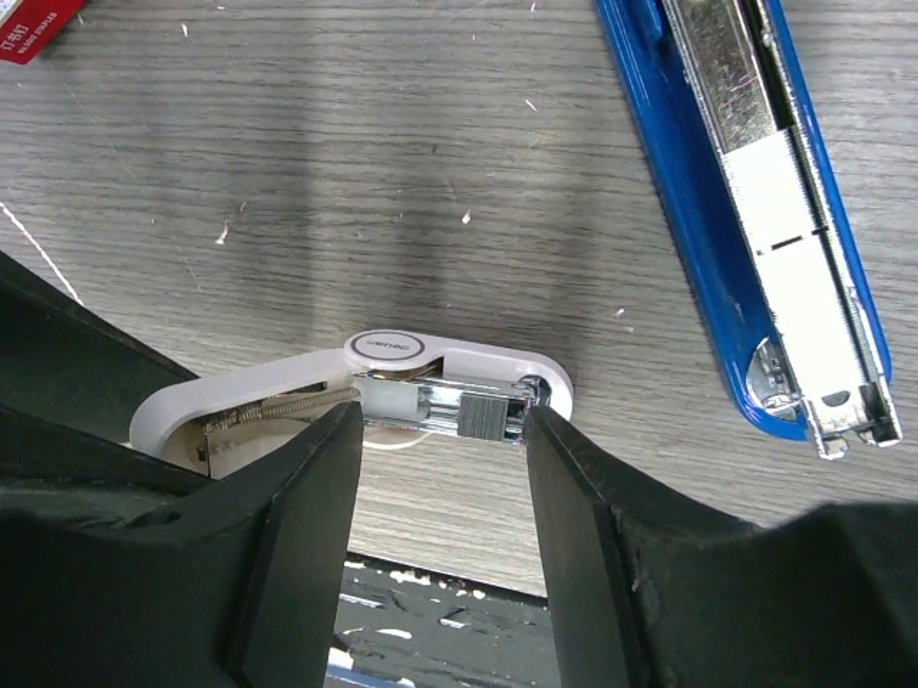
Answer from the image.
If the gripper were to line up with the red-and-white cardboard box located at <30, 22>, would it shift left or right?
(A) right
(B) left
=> B
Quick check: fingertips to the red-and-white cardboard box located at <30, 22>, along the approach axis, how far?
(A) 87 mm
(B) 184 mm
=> A
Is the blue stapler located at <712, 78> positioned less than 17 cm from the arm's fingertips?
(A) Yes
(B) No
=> A
